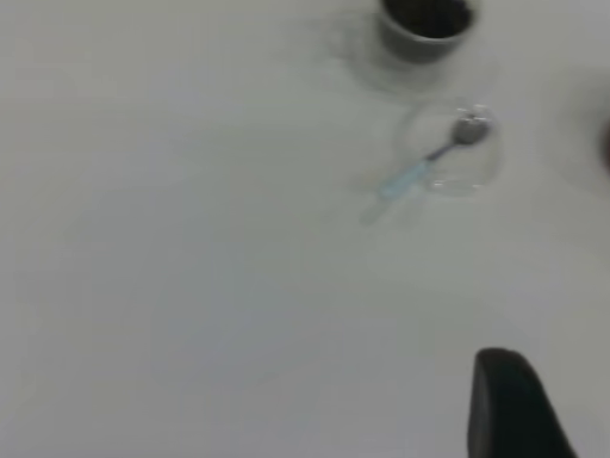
Point (436,388) — depth? [inches] Answer: about 19.8 in
If I'm looking through this camera, how far away is point (43,325)? [inches] Answer: about 19.3 in
the depth at point (387,140)? [inches] Answer: about 23.0 in
